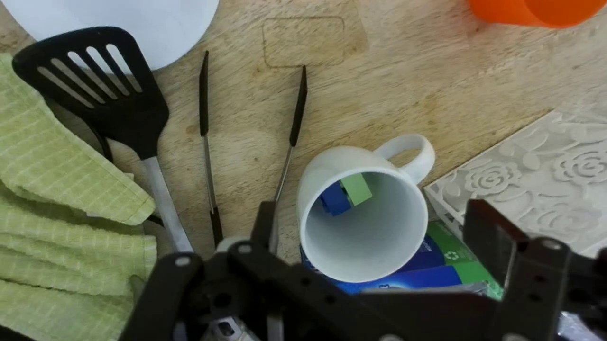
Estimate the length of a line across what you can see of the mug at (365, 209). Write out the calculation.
Real span ≈ 9.1 cm
Edges: (298, 217), (425, 203)
Apparent span = √((425 − 298)² + (217 − 203)²) = 128 px
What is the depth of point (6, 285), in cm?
28.4
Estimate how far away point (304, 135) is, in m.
0.34
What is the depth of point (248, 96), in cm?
31.7
